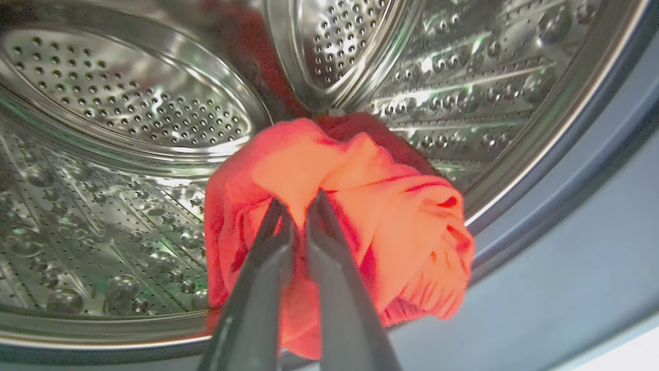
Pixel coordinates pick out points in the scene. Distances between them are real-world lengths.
- How far does point (563, 235) sit from point (625, 116)?
- Approximately 7 centimetres.
- How long would a straight line from point (556, 198) to point (419, 332) be?
- 11 centimetres
- Please tell me the depth of point (419, 332) as seen from the camera.
- Close to 19 centimetres.
- what depth is point (625, 116) at
- It's 15 centimetres away.
- For this image, determine the depth of point (151, 361).
- About 16 centimetres.
